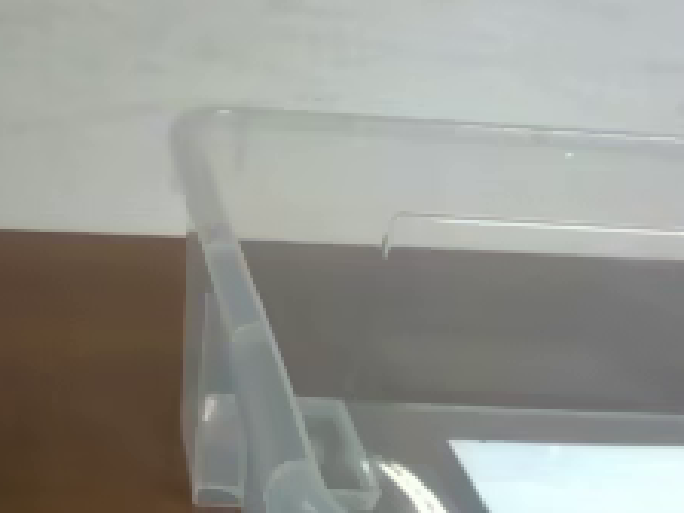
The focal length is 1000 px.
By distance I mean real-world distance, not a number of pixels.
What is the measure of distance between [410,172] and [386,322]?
70 mm

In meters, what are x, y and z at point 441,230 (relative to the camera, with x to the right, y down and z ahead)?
(0.037, -0.010, 0.430)

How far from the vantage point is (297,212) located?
0.41 m

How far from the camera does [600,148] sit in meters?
0.43

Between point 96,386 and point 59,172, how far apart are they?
0.19 m

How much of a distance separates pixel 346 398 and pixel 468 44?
260mm

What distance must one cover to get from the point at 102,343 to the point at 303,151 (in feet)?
0.54

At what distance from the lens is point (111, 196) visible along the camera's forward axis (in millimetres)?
606

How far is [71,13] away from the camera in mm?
553

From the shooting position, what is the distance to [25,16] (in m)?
0.55

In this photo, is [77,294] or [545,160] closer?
[545,160]

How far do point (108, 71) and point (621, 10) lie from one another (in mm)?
301

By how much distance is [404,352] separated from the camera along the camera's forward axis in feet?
1.50

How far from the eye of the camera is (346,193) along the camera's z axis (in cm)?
41.0

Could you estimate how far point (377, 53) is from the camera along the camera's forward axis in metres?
0.62

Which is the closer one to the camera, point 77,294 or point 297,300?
point 297,300

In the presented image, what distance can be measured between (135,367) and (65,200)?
168 millimetres

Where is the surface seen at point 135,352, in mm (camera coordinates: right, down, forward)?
(-103, 48, 490)

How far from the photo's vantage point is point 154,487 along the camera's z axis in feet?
1.29

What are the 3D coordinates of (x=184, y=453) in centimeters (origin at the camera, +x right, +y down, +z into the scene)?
(-6.7, 8.4, 41.9)
